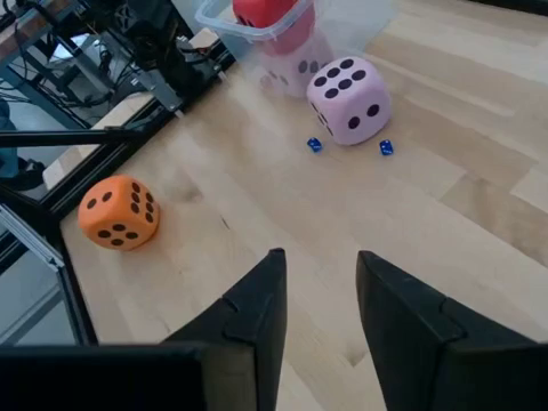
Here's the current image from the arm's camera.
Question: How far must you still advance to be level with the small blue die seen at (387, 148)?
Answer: approximately 0.352 metres

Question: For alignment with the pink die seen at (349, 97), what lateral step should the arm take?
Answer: right 0.058 metres

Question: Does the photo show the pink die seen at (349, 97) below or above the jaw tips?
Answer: above

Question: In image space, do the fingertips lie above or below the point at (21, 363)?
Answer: above

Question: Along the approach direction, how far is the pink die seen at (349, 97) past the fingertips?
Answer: approximately 0.346 metres

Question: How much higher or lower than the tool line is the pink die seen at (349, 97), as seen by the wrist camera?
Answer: up 0.020 metres

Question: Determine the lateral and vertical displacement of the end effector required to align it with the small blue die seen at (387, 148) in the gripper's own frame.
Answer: right 0.108 metres / down 0.042 metres

